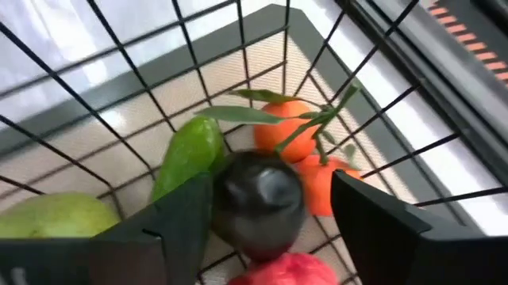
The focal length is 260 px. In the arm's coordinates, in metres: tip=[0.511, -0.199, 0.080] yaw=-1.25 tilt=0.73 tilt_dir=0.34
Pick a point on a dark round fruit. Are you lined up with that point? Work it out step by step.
Dark round fruit: at (258, 201)
Where the gripper would land if it went straight down: (276, 188)
Gap right in the picture: about -0.009 m
Gap up in the picture: about -0.007 m
Picture right, in the arm's axes = (cos(yaw), sin(yaw)) = (cos(-1.25), sin(-1.25)) = (0.315, -0.949)
Picture up, in the arm's axes = (-sin(yaw), cos(yaw)) = (0.949, 0.315)
Move = gap right * picture right + gap up * picture up = -0.009 * (0.315, -0.949) + (-0.007) * (0.949, 0.315) = (-0.009, 0.006) m
Target = tip + move = (0.511, -0.199) + (-0.009, 0.006) = (0.502, -0.193) m
Distance to move = sqrt((-0.009)^2 + 0.006^2) = 0.011 m
Lined up (within 0.02 m)? 0.011 < 0.02, so yes
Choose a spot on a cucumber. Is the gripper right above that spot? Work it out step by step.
Cucumber: at (190, 154)
Where the gripper would land if it went straight down: (276, 188)
Gap right in the picture: about -0.048 m
Gap up in the picture: about 0.024 m
Picture right, in the arm's axes = (cos(yaw), sin(yaw)) = (cos(-1.25), sin(-1.25)) = (0.315, -0.949)
Picture up, in the arm's axes = (-sin(yaw), cos(yaw)) = (0.949, 0.315)
Move = gap right * picture right + gap up * picture up = -0.048 * (0.315, -0.949) + 0.024 * (0.949, 0.315) = (0.008, 0.053) m
Target = tip + move = (0.511, -0.199) + (0.008, 0.053) = (0.519, -0.146) m
Distance to move = sqrt(0.008^2 + 0.053^2) = 0.054 m
Lined up (within 0.02 m)? 0.054 >= 0.02, so no
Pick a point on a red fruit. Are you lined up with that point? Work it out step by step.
Red fruit: at (273, 268)
Where the gripper would land if it went straight down: (276, 188)
Gap right in the picture: about -0.001 m
Gap up in the picture: about -0.035 m
Picture right, in the arm's axes = (cos(yaw), sin(yaw)) = (cos(-1.25), sin(-1.25)) = (0.315, -0.949)
Picture up, in the arm's axes = (-sin(yaw), cos(yaw)) = (0.949, 0.315)
Move = gap right * picture right + gap up * picture up = -0.001 * (0.315, -0.949) + (-0.035) * (0.949, 0.315) = (-0.034, -0.010) m
Target = tip + move = (0.511, -0.199) + (-0.034, -0.010) = (0.477, -0.209) m
Distance to move = sqrt((-0.034)^2 + (-0.010)^2) = 0.035 m
Lined up (within 0.02 m)? 0.035 >= 0.02, so no
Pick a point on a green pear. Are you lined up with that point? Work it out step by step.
Green pear: at (55, 218)
Where the gripper would land if it went straight down: (276, 188)
Gap right in the picture: about -0.096 m
Gap up in the picture: about -0.014 m
Picture right, in the arm's axes = (cos(yaw), sin(yaw)) = (cos(-1.25), sin(-1.25)) = (0.315, -0.949)
Picture up, in the arm's axes = (-sin(yaw), cos(yaw)) = (0.949, 0.315)
Move = gap right * picture right + gap up * picture up = -0.096 * (0.315, -0.949) + (-0.014) * (0.949, 0.315) = (-0.044, 0.087) m
Target = tip + move = (0.511, -0.199) + (-0.044, 0.087) = (0.467, -0.112) m
Distance to move = sqrt((-0.044)^2 + 0.087^2) = 0.097 m
Lined up (within 0.02 m)? 0.097 >= 0.02, so no
